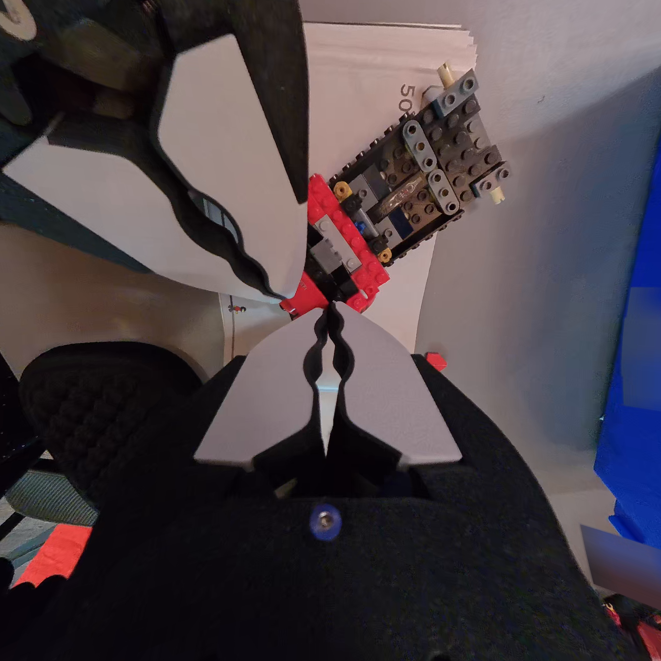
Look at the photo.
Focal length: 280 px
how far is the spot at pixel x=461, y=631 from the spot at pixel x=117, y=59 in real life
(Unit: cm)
13.3

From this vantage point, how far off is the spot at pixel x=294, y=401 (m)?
0.078

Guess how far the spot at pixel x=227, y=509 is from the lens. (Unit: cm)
5.1

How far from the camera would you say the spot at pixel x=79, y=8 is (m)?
0.046

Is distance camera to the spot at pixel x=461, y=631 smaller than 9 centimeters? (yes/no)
yes

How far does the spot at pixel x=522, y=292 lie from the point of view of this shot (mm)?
172

